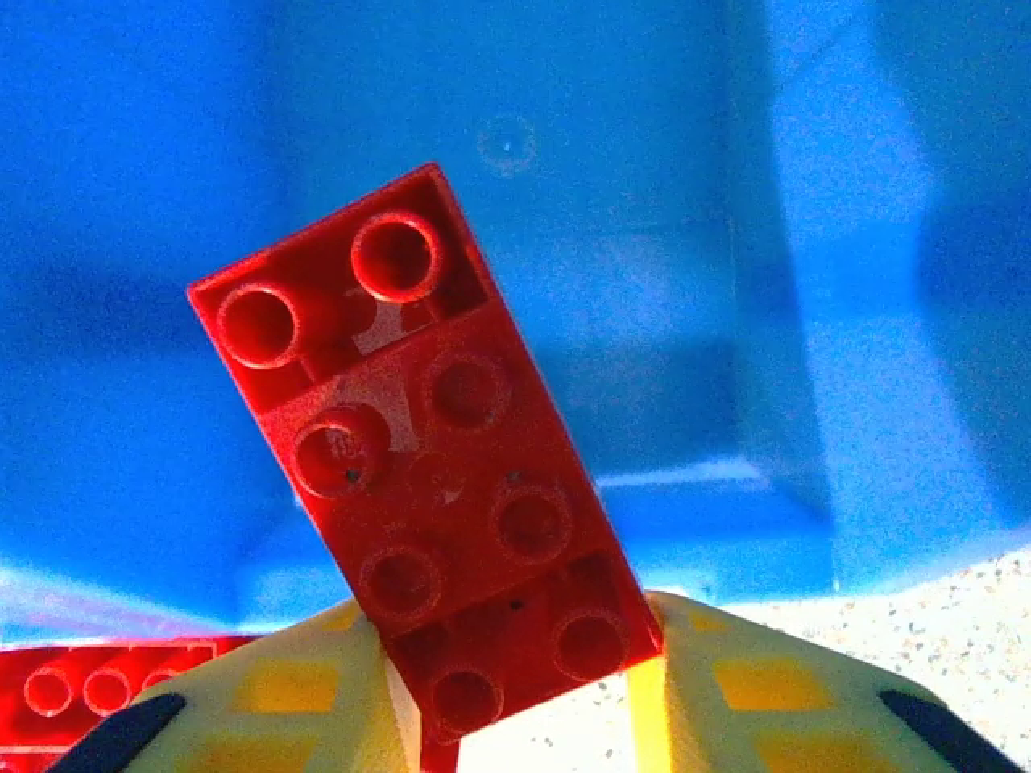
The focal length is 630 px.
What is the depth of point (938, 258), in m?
0.103
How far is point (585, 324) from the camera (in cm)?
17.9
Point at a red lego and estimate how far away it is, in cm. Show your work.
Pixel: (366, 338)
Edges: (311, 226), (546, 697)
Size in the image = sqrt((546 - 311)^2 + (697 - 226)^2) = 526 px
Real size ≈ 6.8 cm
Depth = focal length * real size / size in the image = 630 * 6.8 / 526 = 8.1 cm
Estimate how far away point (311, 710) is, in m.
0.064
